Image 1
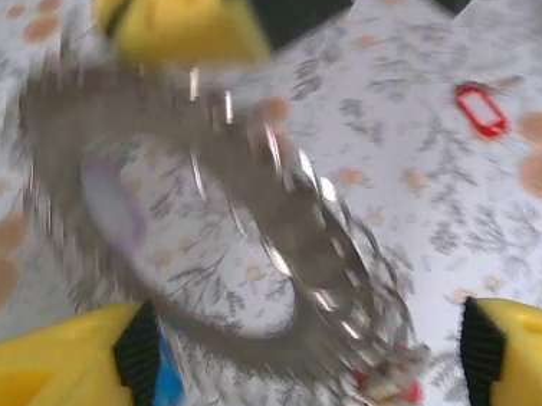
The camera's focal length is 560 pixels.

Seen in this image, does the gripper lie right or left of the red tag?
left
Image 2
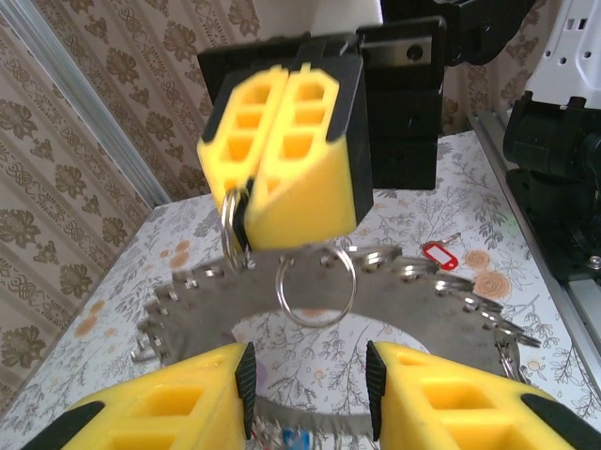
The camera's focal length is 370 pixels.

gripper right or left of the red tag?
left
